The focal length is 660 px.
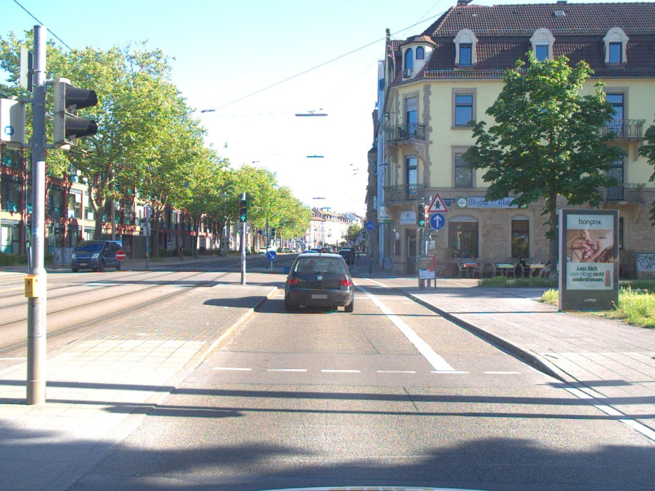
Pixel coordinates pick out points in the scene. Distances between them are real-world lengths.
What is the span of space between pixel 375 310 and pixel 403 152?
1000 inches

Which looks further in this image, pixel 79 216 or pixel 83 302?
pixel 79 216

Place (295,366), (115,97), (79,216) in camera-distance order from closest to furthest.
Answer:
(295,366) < (115,97) < (79,216)

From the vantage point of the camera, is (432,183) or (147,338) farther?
(432,183)

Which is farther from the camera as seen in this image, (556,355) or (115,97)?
(115,97)

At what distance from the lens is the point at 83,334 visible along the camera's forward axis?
1180cm

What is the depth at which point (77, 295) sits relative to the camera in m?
21.3

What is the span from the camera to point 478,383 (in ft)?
26.0

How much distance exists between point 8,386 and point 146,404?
175 centimetres

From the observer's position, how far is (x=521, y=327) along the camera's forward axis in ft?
41.9

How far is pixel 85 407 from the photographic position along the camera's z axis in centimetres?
639

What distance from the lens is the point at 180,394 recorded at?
23.3 ft

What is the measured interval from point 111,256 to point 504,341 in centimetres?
3282

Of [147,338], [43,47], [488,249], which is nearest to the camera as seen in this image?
[43,47]

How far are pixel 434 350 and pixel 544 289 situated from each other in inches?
563

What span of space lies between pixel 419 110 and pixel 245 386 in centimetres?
3479

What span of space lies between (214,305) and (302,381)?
923 centimetres

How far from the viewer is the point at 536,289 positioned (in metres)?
23.2

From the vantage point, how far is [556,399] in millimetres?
7015

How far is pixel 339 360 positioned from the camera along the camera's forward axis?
922 centimetres

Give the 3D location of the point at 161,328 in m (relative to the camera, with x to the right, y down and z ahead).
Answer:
(-2.94, 1.40, 11.78)

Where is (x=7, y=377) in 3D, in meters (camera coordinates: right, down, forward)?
(-3.65, 1.44, 7.68)

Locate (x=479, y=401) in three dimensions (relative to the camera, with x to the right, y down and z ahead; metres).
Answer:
(1.61, 1.57, 6.94)
